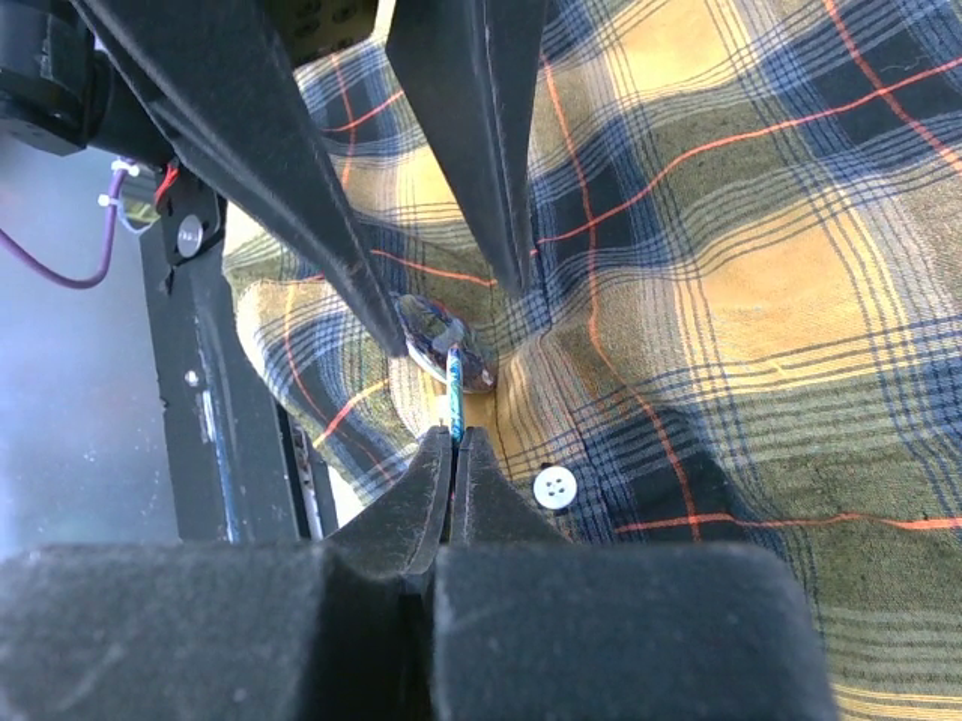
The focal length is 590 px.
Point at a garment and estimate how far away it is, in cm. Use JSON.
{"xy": [729, 344], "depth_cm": 16.0}
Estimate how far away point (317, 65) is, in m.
0.334
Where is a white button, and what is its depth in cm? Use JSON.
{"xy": [556, 487], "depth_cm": 17.8}
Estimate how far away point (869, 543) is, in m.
0.139
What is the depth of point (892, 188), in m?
0.155
